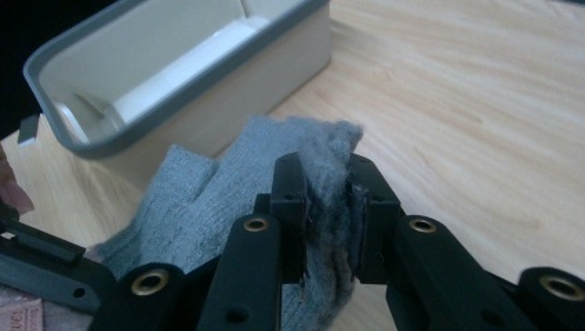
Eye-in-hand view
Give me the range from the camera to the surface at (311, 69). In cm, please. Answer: About 31.2 cm
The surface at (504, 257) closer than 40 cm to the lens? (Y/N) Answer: Y
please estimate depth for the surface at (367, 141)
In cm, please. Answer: About 26.7 cm
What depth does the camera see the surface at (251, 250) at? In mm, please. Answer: About 64 mm
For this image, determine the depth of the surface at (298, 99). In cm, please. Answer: About 31.2 cm
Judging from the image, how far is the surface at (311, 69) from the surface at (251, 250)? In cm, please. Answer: About 27.6 cm
